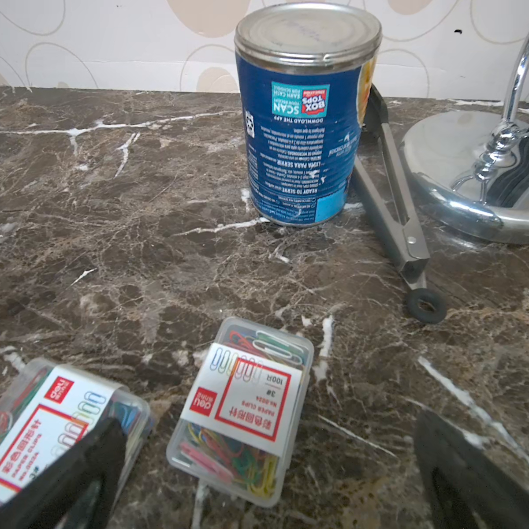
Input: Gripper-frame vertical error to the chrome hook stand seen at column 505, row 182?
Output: up by 3.8 centimeters
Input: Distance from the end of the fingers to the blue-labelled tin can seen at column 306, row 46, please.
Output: 17.0 centimeters
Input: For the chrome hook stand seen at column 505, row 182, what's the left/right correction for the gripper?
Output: right by 18.1 centimeters
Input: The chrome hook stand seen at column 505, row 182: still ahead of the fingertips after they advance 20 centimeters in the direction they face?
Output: nope
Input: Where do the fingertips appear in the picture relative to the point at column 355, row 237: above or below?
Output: below
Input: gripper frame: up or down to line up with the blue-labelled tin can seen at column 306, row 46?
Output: up
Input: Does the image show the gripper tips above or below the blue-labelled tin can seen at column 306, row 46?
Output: below
